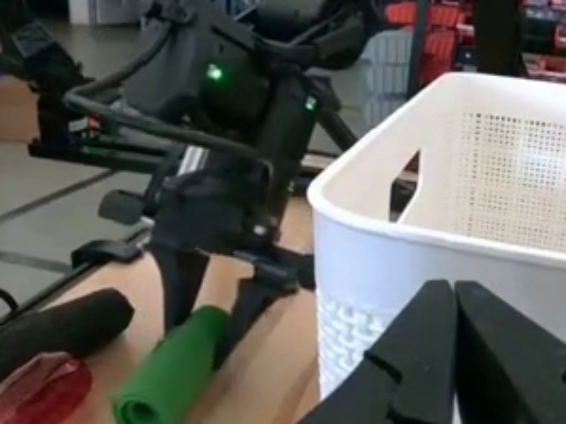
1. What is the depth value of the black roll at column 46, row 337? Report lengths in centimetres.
43.9 cm
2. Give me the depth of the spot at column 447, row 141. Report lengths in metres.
0.385 m
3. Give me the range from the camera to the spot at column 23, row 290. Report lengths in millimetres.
2189 mm
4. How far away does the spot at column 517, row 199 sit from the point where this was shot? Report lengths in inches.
15.7 in
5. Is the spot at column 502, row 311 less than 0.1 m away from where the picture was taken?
yes
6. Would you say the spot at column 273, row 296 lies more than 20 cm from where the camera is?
yes
